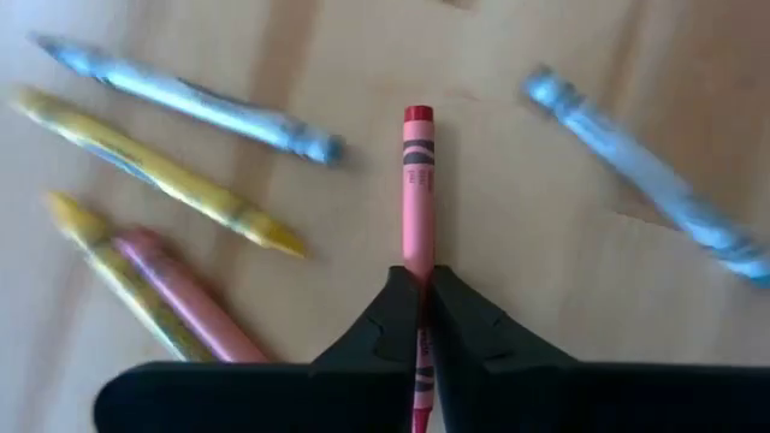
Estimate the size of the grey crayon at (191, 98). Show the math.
Physical size ≈ 9.7 cm
Opposite edges: (34, 40), (341, 153)
Size in the image = √((341 − 34)² + (153 − 40)²) = 327 px
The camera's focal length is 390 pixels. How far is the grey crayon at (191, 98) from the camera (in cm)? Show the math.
Depth = focal length × physical size / size in the image = 390 × 9.7 / 327 = 11.6 cm
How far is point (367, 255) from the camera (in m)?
0.111
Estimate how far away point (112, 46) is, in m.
0.114
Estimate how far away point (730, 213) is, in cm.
10.9
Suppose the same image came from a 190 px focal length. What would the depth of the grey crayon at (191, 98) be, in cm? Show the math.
Depth = focal length × physical size / size in the image = 190 × 9.7 / 327 = 5.6 cm
